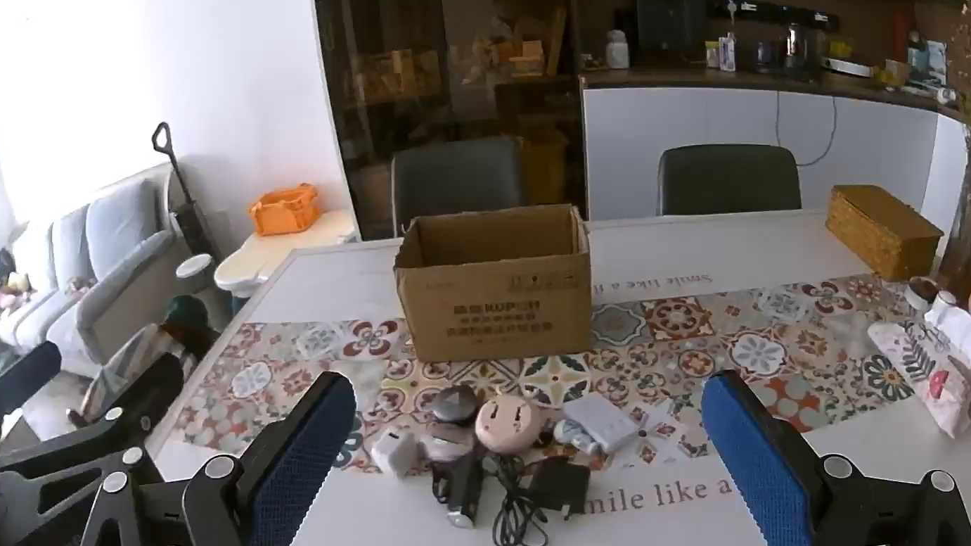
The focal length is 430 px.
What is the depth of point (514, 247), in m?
0.630
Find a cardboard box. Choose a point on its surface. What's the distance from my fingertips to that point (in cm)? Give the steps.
Where the fingertips would meet: pixel (531, 373), depth ≈ 12.9 cm
Cardboard box: pixel (492, 285), depth ≈ 49.4 cm
Ahead = object depth − fingertip depth = 49.4 − 12.9 = 36.5 cm
Right of the fingertips ≈ -4.2 cm
Down from the fingertips ≈ 0.0 cm
Distance = √(ahead² + right² + down²) = √(36.5² + (-4.2)² + 0.0²) = 36.7 cm
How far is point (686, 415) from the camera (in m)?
0.439
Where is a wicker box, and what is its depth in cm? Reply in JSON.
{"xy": [882, 231], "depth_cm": 58.9}
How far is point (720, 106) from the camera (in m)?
1.185
